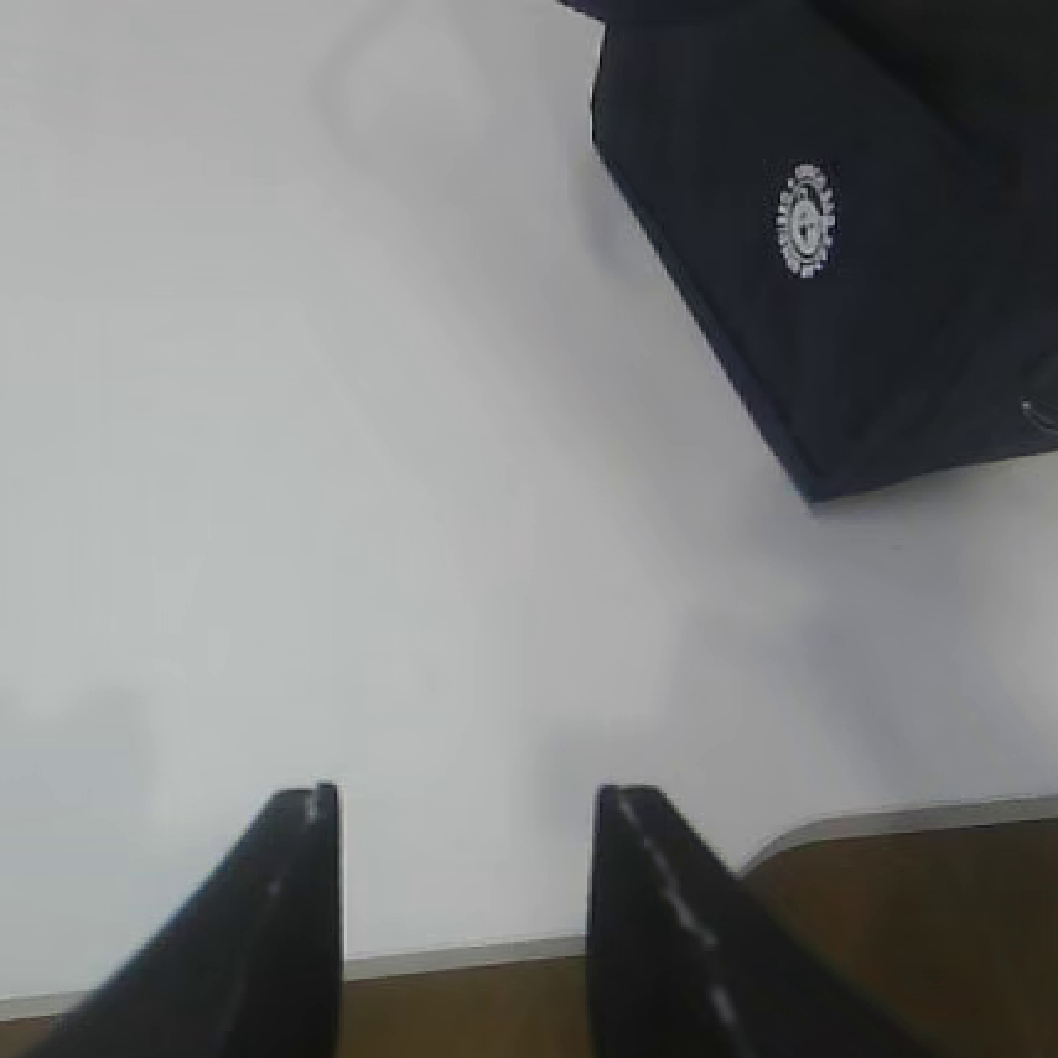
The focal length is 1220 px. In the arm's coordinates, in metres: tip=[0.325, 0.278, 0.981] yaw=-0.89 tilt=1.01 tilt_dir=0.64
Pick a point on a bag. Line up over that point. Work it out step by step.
Bag: at (918, 249)
Where the gripper would land: below the picture
Error right in the picture ≈ 0.125 m
Error up in the picture ≈ 0.214 m
Picture right, in the arm's axes = (cos(yaw), sin(yaw)) = (cos(-0.89), sin(-0.89)) = (0.629, -0.777)
Picture up, in the arm's axes = (-sin(yaw), cos(yaw)) = (0.777, 0.629)
Move = error right · picture right + error up · picture up = 0.125 · (0.629, -0.777) + 0.214 · (0.777, 0.629) = (0.245, 0.037) m
Goal = tip + move = (0.325, 0.278) + (0.245, 0.037) = (0.570, 0.315) m
Distance to move = √(0.245² + 0.037²) = 0.248 m
Already lined up (within 0.02 m)? 0.248 ≥ 0.02, so no
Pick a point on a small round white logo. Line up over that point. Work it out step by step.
Small round white logo: at (799, 221)
Where the gripper would land: below the picture
Error right in the picture ≈ 0.106 m
Error up in the picture ≈ 0.254 m
Picture right, in the arm's axes = (cos(yaw), sin(yaw)) = (cos(-0.89), sin(-0.89)) = (0.629, -0.777)
Picture up, in the arm's axes = (-sin(yaw), cos(yaw)) = (0.777, 0.629)
Move = error right · picture right + error up · picture up = 0.106 · (0.629, -0.777) + 0.254 · (0.777, 0.629) = (0.264, 0.077) m
Goal = tip + move = (0.325, 0.278) + (0.264, 0.077) = (0.589, 0.355) m
Distance to move = √(0.264² + 0.077²) = 0.275 m
Already lined up (within 0.02 m)? 0.275 ≥ 0.02, so no
